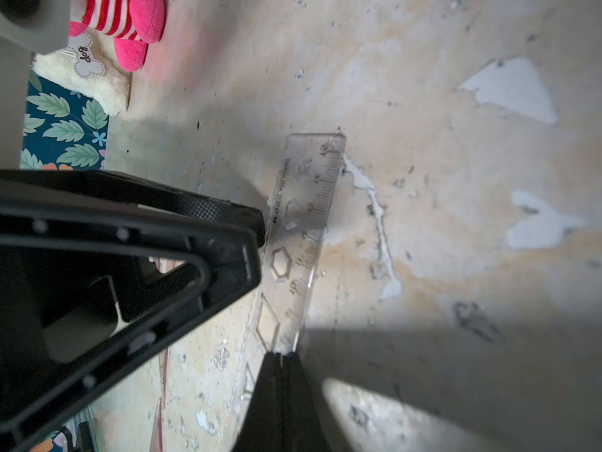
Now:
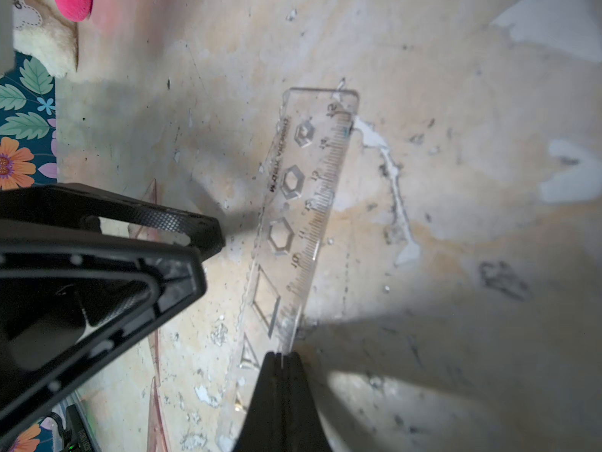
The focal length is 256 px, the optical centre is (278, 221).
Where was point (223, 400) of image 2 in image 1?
[220, 427]
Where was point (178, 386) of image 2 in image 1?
[181, 410]
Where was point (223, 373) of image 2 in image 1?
[222, 399]
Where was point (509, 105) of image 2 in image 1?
[477, 157]
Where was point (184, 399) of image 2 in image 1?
[185, 423]
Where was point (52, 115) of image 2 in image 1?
[103, 147]
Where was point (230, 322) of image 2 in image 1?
[232, 346]
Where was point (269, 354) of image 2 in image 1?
on the gripper
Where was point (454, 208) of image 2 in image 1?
[431, 248]
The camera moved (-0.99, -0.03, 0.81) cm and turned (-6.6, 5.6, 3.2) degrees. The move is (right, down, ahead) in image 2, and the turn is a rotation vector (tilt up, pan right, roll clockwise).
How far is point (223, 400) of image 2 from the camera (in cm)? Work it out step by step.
In image 1: (220, 427)
Lens distortion: small, but non-square pixels can throw off triangulation
Estimated depth: about 13.0 cm
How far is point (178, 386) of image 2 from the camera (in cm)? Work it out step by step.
In image 1: (181, 410)
Lens distortion: small, but non-square pixels can throw off triangulation
Estimated depth: about 16.3 cm
